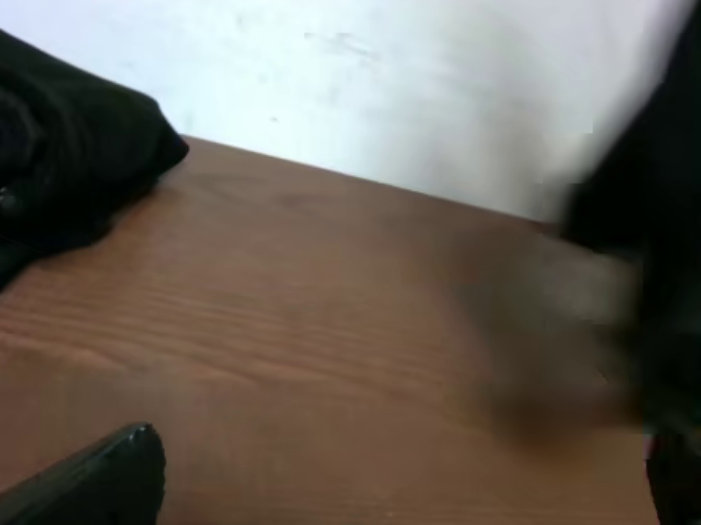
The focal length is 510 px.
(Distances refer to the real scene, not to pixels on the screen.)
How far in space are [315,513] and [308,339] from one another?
0.422ft

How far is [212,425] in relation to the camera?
286 millimetres

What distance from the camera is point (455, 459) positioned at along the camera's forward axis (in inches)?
12.25

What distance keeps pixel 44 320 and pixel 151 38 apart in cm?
34.2

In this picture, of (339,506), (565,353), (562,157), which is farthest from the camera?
(562,157)

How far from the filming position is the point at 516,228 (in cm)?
65.1

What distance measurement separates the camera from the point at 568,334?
474mm

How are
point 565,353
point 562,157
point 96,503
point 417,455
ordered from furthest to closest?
point 562,157
point 565,353
point 417,455
point 96,503

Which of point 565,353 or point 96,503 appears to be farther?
point 565,353

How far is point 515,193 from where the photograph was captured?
67.5 cm

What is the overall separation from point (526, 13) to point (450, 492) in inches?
19.92

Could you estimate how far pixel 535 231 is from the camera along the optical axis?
0.665 m

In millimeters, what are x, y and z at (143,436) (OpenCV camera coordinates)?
(-36, 31, 93)

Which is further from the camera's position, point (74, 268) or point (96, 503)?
point (74, 268)

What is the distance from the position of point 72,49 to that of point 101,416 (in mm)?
417

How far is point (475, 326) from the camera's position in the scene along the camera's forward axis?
1.438 ft

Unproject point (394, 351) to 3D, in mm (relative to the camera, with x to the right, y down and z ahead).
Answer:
(34, 67, 380)

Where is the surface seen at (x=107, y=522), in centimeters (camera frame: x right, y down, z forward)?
(-3.9, 4.2, 8.4)

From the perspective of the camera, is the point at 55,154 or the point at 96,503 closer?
the point at 96,503

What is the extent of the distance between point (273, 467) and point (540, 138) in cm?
53.1

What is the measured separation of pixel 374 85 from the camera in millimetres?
579

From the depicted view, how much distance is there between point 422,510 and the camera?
27.7cm

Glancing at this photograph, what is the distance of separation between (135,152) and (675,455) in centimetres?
42.2
